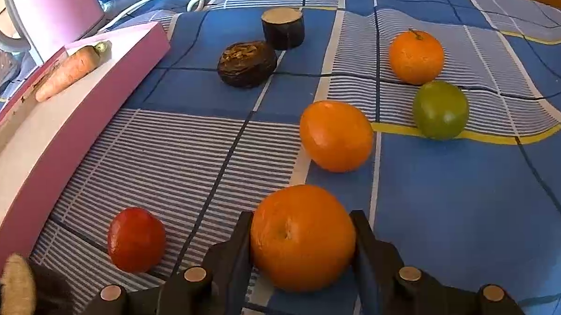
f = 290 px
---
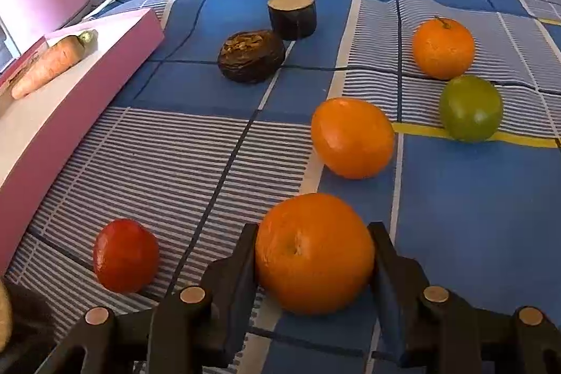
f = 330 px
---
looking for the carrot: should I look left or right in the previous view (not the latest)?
Left
